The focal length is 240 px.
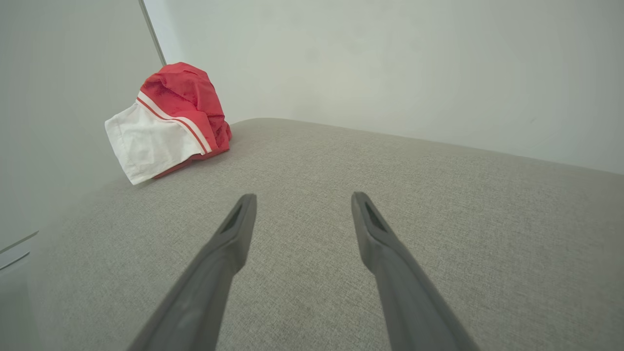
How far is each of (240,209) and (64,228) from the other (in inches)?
15.35

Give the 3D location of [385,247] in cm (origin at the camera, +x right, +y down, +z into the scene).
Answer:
(2.4, 1.8, 8.0)

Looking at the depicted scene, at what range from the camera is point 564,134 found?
1.267 ft

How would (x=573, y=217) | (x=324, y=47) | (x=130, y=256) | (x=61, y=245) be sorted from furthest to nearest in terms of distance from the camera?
(x=324, y=47) → (x=61, y=245) → (x=130, y=256) → (x=573, y=217)

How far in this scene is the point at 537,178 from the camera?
0.795ft

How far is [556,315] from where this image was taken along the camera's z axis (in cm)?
13.3

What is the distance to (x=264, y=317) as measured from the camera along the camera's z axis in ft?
0.551

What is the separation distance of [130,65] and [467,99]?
1066 mm

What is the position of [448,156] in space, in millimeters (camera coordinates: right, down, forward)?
(171, -48, 300)

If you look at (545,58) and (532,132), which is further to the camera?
(532,132)

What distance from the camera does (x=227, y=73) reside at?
85.1 centimetres

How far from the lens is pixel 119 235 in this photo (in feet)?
0.911

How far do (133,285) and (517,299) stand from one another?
30.5 cm

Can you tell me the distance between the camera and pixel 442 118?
0.496 m

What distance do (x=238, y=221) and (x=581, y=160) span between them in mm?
574

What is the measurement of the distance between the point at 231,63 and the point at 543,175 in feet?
2.905

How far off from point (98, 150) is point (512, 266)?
45.09 inches

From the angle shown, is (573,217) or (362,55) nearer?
(573,217)

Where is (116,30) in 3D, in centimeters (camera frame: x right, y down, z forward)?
(-67.7, -56.5, 78.4)

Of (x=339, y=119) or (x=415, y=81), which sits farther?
(x=339, y=119)

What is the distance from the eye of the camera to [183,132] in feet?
1.130

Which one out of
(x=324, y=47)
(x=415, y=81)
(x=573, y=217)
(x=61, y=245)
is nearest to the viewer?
(x=573, y=217)

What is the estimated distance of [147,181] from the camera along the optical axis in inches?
14.43
